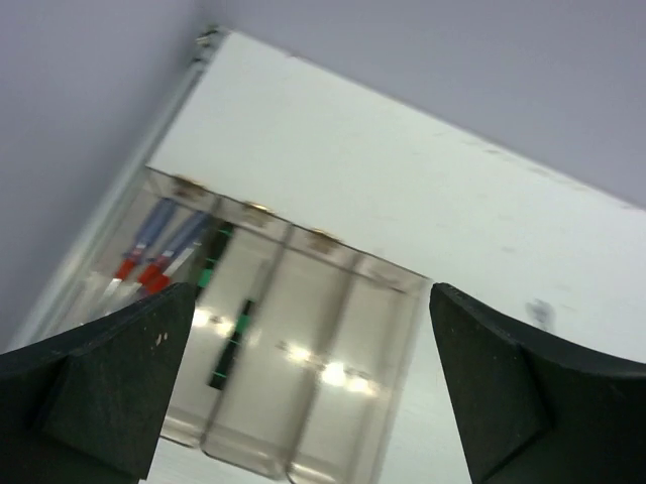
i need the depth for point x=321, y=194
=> 51.9 centimeters
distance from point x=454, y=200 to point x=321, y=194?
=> 19.7 centimeters
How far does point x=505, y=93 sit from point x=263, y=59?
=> 33.5 centimeters
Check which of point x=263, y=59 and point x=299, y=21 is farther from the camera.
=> point x=263, y=59
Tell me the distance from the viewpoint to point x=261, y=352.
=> 43.2 centimeters
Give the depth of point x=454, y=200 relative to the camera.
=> 56.6 centimeters
